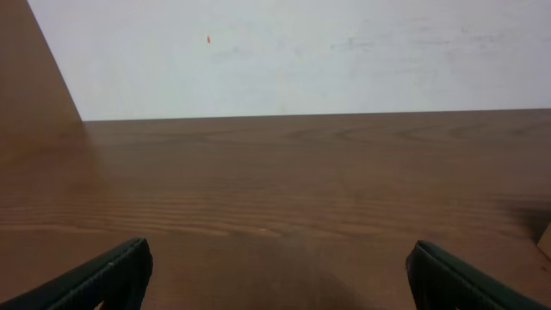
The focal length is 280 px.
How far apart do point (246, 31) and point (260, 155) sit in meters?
0.253

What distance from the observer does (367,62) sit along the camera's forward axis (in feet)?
1.827

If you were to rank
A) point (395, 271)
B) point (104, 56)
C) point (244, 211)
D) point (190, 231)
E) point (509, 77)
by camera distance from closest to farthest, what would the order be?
point (395, 271), point (190, 231), point (244, 211), point (509, 77), point (104, 56)

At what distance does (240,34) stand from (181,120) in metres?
0.238

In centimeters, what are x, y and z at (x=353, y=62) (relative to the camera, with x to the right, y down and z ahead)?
(15.2, -18.6, 55.9)

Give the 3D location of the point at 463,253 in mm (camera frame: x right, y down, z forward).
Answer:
(193, 102, 288)

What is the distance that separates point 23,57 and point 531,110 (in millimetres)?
1031

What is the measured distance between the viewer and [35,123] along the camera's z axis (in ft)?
1.896

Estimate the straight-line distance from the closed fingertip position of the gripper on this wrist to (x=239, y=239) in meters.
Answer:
0.243

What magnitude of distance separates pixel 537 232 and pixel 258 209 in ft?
1.039

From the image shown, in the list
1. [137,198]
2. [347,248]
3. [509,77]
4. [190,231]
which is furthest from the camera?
[509,77]

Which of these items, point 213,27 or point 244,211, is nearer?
point 244,211

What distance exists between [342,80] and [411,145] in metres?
0.195

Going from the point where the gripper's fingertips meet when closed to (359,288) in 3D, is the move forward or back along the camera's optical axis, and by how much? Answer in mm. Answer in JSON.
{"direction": "forward", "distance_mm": 169}

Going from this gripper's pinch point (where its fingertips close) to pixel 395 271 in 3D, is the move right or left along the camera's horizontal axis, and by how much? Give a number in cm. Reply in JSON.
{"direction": "right", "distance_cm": 11.8}

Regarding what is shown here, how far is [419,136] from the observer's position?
1.658 ft

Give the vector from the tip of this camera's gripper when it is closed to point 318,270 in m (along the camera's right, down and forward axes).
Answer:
(0.042, 0.084, 0.187)

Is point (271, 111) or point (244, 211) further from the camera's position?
point (271, 111)

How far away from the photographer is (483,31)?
510mm

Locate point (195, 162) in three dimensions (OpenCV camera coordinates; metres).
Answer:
(-0.140, 0.012, 0.480)

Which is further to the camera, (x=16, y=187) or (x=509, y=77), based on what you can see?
(x=509, y=77)

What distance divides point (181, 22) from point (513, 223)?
0.619m

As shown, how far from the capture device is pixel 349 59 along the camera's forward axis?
55.8 centimetres

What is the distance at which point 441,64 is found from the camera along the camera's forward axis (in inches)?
21.51

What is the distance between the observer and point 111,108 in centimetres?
66.3

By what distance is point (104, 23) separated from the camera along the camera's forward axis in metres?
0.564

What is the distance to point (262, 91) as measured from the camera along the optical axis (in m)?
0.609
